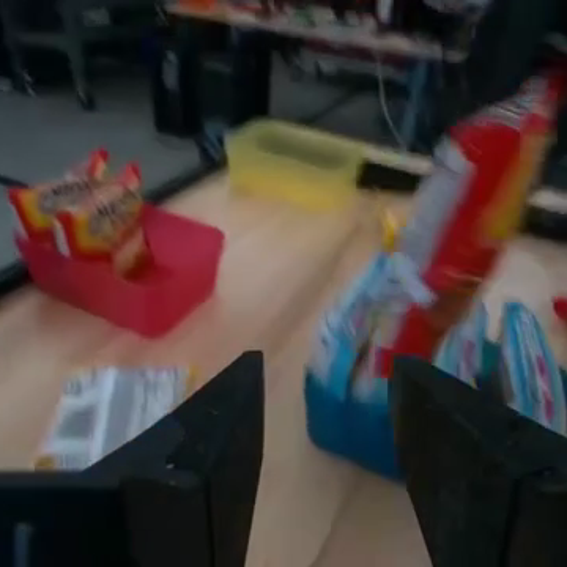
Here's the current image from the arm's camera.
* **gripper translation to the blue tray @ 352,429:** right: 0.037 meters / down: 0.159 meters / forward: 0.206 meters
